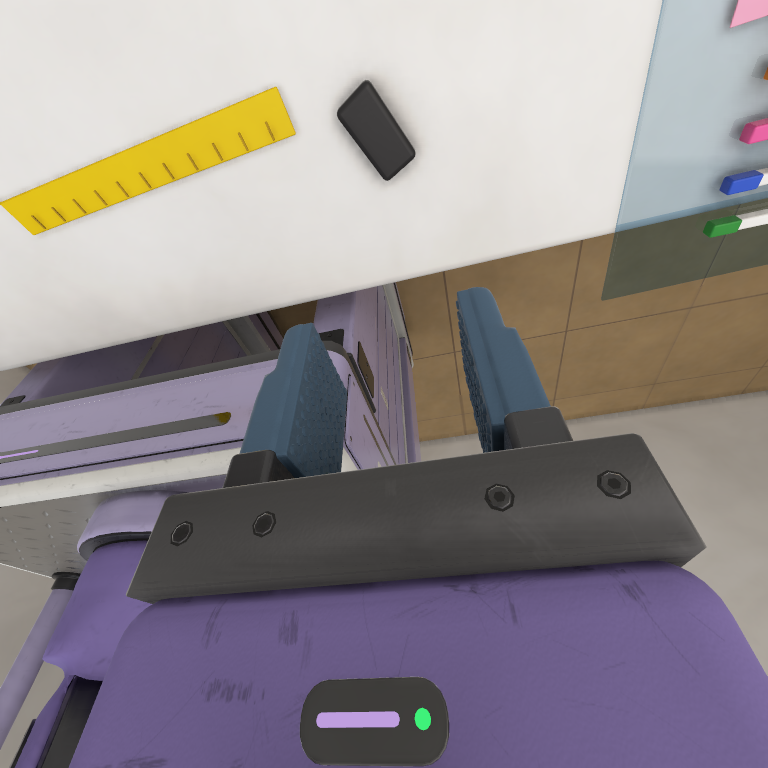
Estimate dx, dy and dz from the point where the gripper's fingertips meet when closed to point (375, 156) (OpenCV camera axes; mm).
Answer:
(-11, -185, 181)

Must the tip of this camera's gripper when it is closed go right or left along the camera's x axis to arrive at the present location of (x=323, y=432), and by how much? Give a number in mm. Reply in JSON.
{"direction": "left", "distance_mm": 23}

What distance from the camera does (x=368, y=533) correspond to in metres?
0.061

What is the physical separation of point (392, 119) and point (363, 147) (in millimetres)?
31

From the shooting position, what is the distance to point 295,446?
0.090 meters

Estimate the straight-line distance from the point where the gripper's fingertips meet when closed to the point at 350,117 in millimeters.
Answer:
261

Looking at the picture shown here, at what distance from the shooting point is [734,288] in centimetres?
130.8

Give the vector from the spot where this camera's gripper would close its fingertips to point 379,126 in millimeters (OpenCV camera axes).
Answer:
(-8, -200, 165)

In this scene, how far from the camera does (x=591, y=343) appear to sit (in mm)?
1497

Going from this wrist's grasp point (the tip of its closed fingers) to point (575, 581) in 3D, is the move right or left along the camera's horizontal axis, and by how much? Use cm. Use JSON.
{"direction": "right", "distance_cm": 2.3}

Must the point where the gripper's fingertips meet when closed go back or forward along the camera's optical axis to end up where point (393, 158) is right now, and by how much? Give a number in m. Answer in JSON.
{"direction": "forward", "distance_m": 0.182}

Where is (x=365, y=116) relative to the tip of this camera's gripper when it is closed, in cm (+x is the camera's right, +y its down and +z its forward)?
(-1.9, -20.4, 16.0)

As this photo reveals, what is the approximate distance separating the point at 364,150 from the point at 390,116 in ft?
0.106

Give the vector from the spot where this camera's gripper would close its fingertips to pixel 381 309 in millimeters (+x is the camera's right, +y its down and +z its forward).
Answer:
(-10, -178, 787)

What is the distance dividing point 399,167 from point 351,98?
0.206 feet

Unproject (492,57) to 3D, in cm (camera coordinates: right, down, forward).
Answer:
(8.4, -25.2, 27.6)

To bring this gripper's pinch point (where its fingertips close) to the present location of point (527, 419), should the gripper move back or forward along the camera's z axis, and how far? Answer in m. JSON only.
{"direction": "back", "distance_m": 0.056}

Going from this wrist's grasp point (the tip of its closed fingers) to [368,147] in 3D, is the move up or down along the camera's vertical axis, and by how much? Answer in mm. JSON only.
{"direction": "up", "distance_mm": 190}

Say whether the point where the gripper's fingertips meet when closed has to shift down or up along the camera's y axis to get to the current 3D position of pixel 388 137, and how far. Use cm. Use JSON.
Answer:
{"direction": "up", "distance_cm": 19.5}

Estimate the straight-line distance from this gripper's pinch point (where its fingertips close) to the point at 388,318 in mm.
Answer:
913
